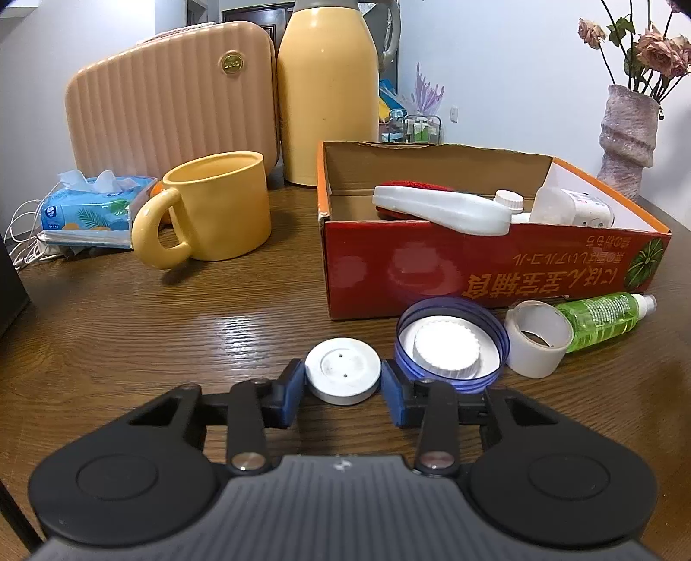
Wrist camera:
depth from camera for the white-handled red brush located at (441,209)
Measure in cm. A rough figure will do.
14
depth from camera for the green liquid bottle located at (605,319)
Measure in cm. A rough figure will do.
16
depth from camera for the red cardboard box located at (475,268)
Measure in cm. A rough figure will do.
18
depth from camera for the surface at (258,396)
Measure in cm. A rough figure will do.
10
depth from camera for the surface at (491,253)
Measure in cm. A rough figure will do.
18
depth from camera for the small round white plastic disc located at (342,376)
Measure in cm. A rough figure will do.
15
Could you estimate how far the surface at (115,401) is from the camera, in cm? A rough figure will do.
15
